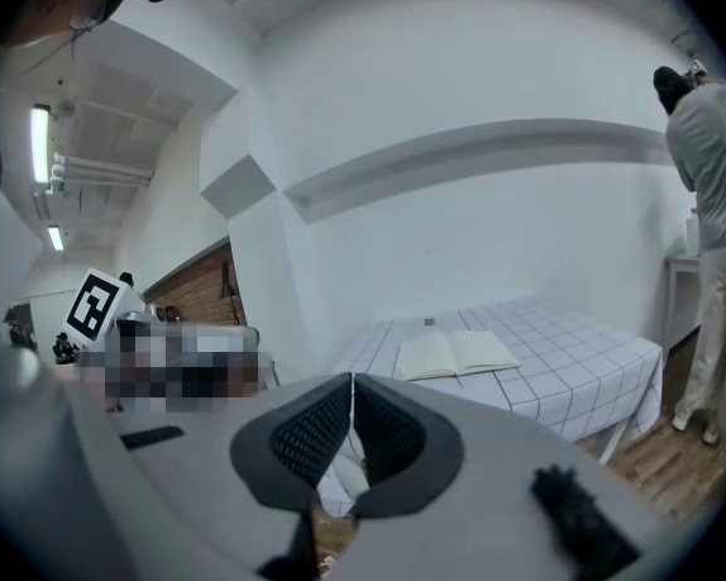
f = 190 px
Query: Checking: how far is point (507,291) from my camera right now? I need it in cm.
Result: Close to 73.6cm.
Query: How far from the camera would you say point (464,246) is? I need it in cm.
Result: I'd estimate 76.0cm.
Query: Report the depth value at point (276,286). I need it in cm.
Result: Depth: 83.7cm.
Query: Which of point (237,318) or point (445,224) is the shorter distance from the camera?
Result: The nearer one is point (445,224).
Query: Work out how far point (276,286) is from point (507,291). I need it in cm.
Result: The distance is about 104.6cm.
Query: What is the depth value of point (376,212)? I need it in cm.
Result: 83.9cm or so.
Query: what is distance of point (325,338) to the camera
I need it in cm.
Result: 94.6cm from the camera.
